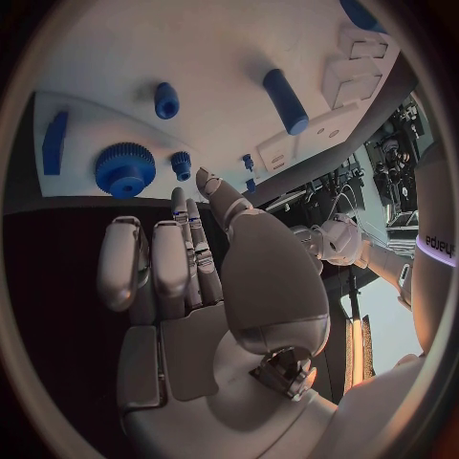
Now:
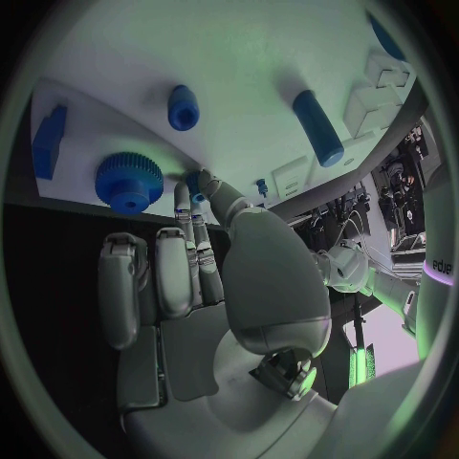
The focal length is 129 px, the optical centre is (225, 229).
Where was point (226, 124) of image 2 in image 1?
[205, 108]
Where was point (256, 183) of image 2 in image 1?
[242, 158]
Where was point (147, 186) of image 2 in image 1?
[142, 170]
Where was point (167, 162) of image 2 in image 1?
[157, 146]
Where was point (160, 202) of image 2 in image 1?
[153, 184]
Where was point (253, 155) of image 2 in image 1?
[235, 132]
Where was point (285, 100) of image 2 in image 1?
[255, 81]
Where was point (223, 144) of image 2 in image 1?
[205, 126]
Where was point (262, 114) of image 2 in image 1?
[237, 95]
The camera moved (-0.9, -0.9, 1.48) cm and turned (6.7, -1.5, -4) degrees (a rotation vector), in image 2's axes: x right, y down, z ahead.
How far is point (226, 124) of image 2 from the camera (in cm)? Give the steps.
In image 1: (205, 108)
Lens distortion: too large to triangulate
Depth ≈ 8.0 cm
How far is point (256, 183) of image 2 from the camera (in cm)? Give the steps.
In image 1: (242, 158)
Lens distortion: too large to triangulate
Depth ≈ 17.8 cm
